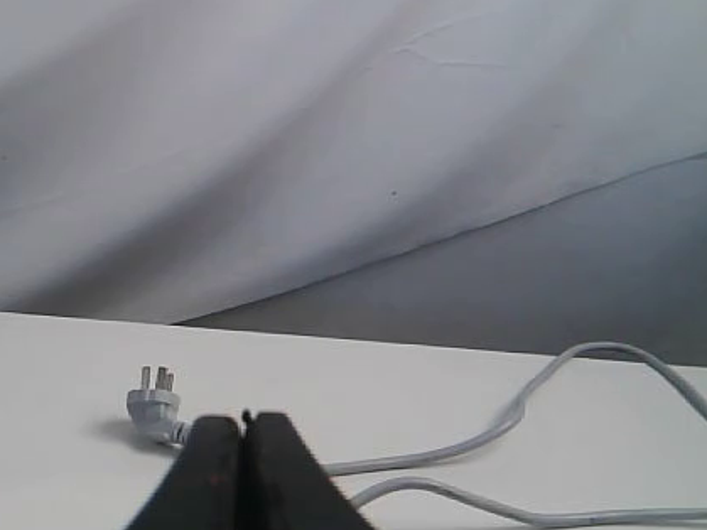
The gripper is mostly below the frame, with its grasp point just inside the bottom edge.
Horizontal alignment with the plug requires moving which way, left or right?
left
The plug — how far ahead of the fingertips along the approach axis? In millimeters, please. A rough figure will do. Leave out the unit.
368
